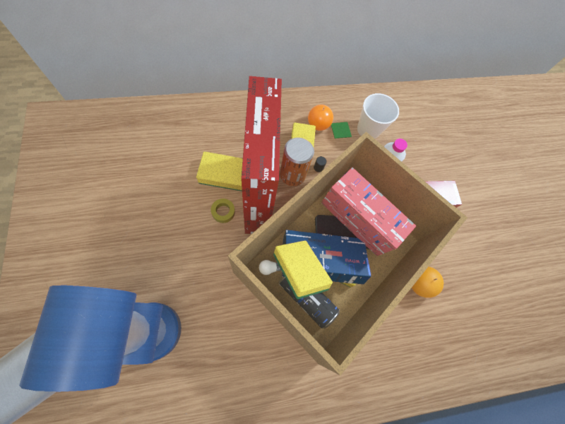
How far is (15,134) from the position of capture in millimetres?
1427

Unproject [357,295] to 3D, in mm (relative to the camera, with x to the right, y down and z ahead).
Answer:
(168, 185, 691)

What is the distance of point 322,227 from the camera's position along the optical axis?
69.3 centimetres

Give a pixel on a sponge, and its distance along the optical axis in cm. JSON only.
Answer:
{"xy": [220, 171], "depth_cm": 73.2}

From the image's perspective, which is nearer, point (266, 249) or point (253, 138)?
point (253, 138)

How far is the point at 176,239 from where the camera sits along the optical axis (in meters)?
0.699

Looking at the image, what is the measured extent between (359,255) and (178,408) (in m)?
0.457

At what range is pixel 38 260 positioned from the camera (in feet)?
2.151

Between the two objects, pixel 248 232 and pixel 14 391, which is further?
pixel 248 232

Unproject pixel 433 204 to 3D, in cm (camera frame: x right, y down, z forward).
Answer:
(30.7, -1.5, 62.6)

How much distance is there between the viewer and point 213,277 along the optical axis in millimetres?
677

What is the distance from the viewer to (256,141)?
0.477 metres

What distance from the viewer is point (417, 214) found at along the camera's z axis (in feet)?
2.253

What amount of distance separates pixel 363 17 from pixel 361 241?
0.662 meters

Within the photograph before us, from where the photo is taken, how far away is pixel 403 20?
0.913 m

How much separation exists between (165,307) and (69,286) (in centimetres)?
33.9

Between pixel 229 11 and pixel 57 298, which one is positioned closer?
pixel 57 298

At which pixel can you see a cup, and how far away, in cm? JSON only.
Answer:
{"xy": [378, 112], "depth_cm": 83.3}

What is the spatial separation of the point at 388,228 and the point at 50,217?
0.723 m

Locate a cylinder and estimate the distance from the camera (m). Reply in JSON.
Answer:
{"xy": [320, 164], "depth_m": 0.761}
